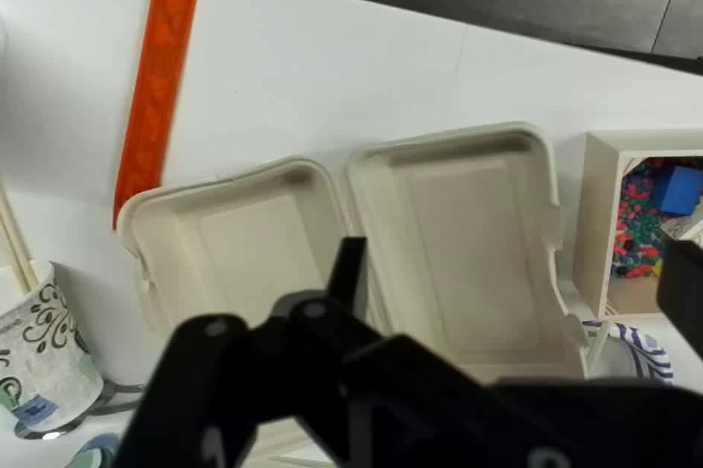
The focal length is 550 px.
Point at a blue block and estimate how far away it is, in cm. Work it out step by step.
Position in the image: (678, 187)
Edges: (671, 212), (684, 167)
Apparent size = √((684 - 671)² + (212 - 167)²) = 47 px
True size ≈ 3.6 cm
Distance = focal length × true size / apparent size = 550 × 3.6 / 47 = 42.1 cm
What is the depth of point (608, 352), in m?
0.487
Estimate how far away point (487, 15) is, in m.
1.180
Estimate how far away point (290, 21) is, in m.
0.391
